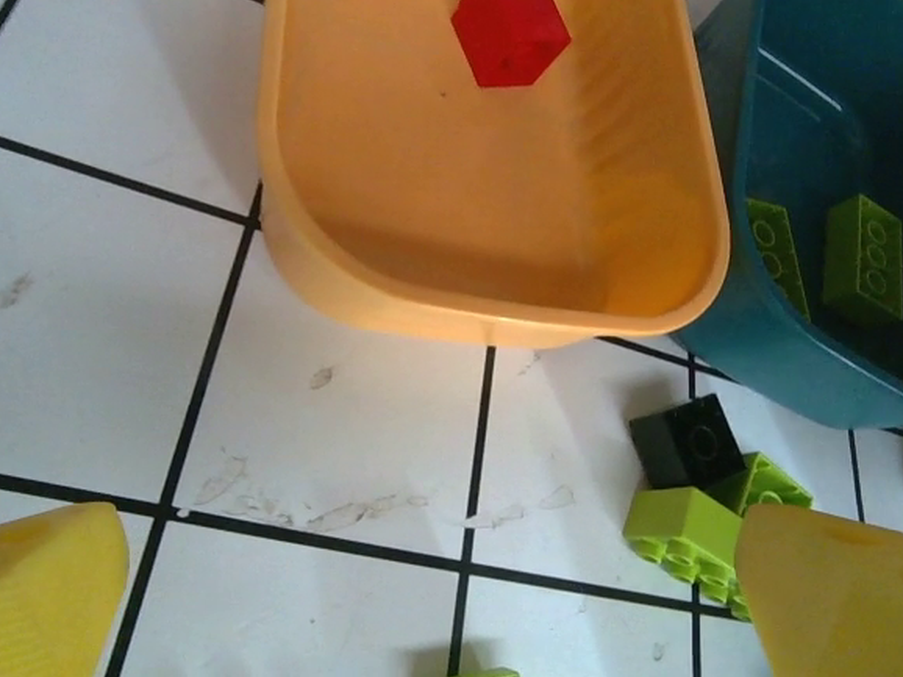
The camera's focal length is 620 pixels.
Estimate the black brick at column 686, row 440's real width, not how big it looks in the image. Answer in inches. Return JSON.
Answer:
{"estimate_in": 1.5}
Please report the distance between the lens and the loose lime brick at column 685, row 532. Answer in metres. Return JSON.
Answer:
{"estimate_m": 0.209}
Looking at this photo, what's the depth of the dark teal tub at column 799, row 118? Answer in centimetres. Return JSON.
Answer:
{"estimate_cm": 36.7}
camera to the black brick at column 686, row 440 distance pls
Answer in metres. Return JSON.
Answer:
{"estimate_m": 0.233}
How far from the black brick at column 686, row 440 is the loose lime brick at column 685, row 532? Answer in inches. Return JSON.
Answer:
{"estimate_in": 1.5}
